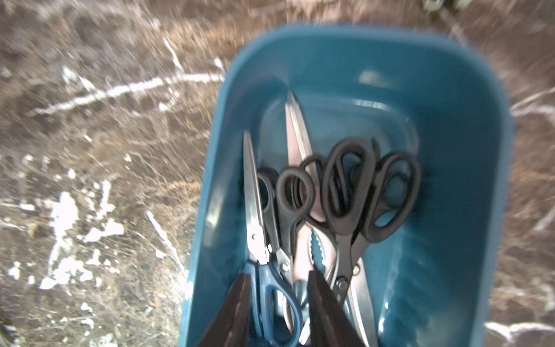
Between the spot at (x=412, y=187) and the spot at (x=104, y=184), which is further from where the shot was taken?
It's the spot at (x=104, y=184).
